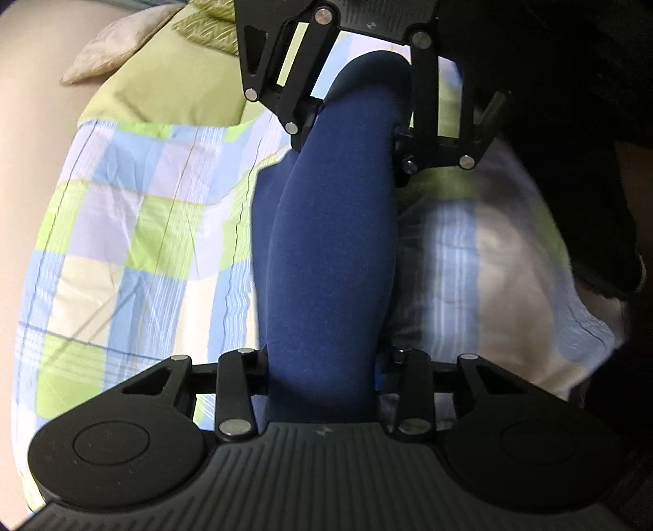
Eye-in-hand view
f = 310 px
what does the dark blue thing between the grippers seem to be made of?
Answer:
soft fabric
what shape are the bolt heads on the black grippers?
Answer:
round
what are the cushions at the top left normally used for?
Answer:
they're for resting your head or back on.
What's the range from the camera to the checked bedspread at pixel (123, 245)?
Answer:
490 mm
